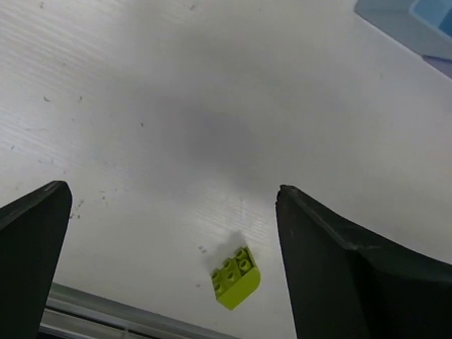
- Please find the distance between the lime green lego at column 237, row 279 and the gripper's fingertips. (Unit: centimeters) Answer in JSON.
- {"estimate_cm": 22.8}
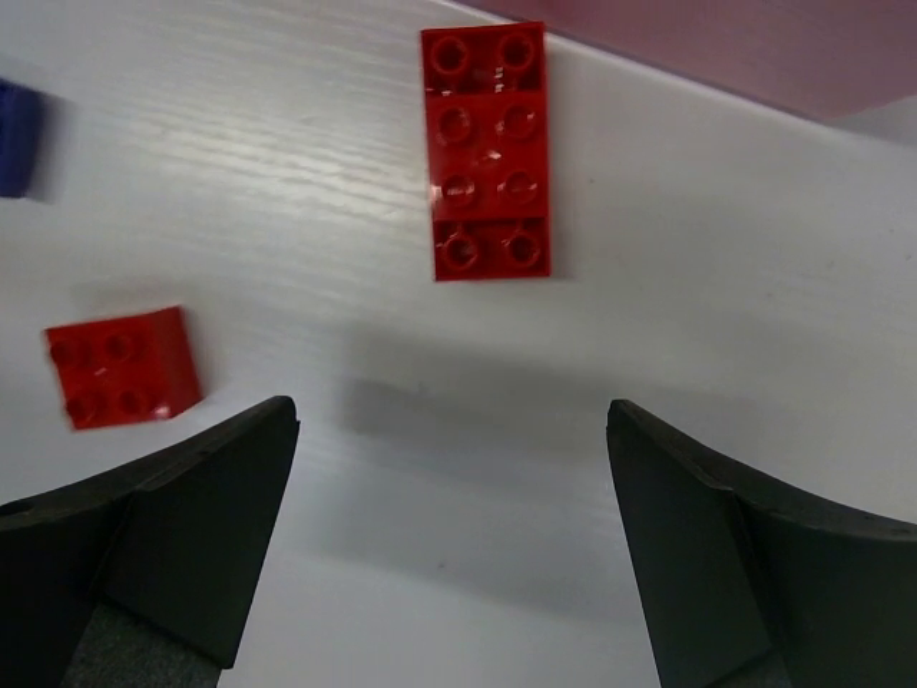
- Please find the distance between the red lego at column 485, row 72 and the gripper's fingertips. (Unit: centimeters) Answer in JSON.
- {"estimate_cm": 8.8}
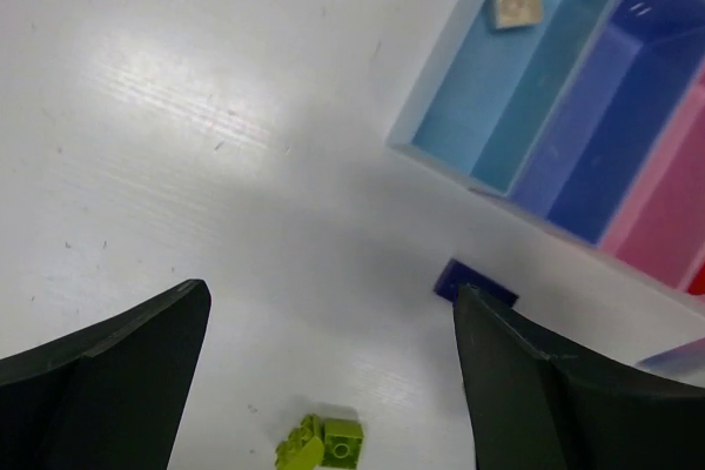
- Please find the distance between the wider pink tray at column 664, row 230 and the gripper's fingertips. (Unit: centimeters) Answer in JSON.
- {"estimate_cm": 32.2}
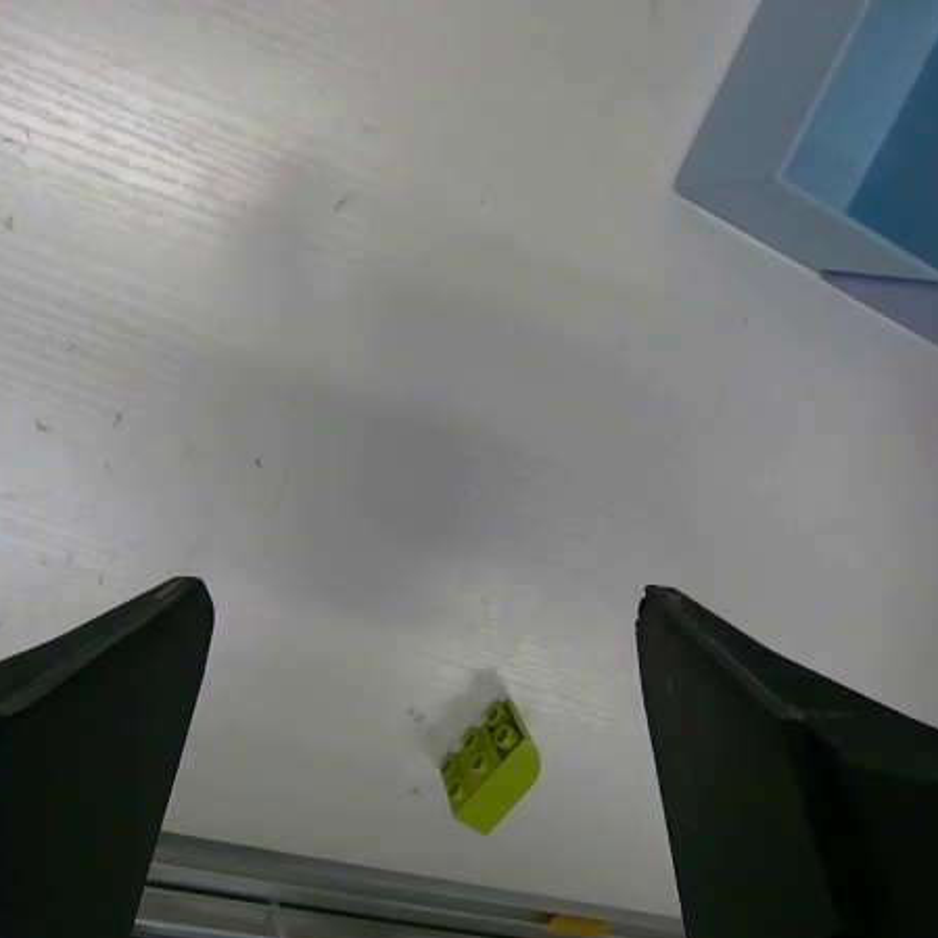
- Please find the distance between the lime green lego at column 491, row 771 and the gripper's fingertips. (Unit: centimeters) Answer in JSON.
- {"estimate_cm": 21.8}
